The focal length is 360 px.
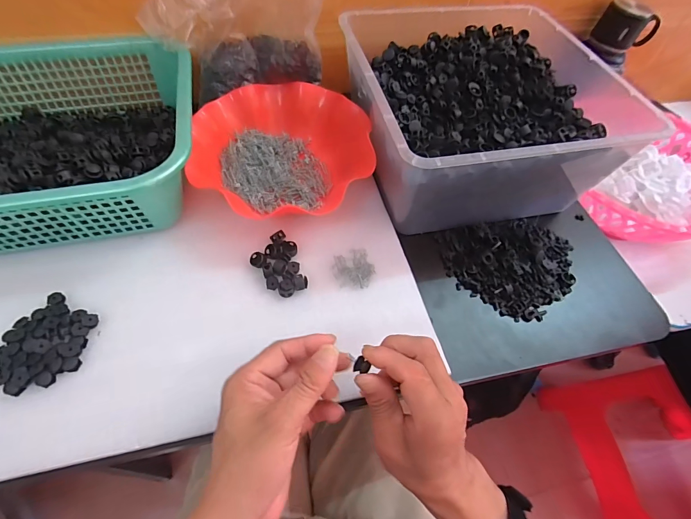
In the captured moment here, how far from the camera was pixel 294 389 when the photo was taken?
9.80 inches

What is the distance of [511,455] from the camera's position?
109.2 cm

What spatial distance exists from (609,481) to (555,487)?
15.9cm

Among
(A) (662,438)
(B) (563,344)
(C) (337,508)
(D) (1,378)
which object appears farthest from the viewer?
(A) (662,438)

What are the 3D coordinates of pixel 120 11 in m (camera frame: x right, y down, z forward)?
(-0.293, -0.322, 0.459)

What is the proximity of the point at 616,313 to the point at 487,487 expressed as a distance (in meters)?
0.25

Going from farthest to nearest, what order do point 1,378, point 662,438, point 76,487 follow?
1. point 662,438
2. point 76,487
3. point 1,378

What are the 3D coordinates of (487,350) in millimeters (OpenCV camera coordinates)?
(147, 94, 375)

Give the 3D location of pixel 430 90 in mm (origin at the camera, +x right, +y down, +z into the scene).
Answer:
(114, -227, 481)

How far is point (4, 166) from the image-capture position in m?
0.41

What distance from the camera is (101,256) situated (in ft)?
1.30

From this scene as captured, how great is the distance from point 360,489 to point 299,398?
0.868 feet

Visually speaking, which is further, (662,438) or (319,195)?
(662,438)

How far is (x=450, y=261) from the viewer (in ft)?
1.40

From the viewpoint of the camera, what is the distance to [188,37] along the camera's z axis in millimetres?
456

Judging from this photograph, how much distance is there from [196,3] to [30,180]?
292 mm

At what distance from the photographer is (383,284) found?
39.1 centimetres

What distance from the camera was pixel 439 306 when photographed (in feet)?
1.30

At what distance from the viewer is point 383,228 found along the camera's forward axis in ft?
1.43

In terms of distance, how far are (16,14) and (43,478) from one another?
0.96 metres

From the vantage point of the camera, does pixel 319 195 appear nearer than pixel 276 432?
No

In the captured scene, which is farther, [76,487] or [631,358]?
[631,358]

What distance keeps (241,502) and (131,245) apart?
308mm
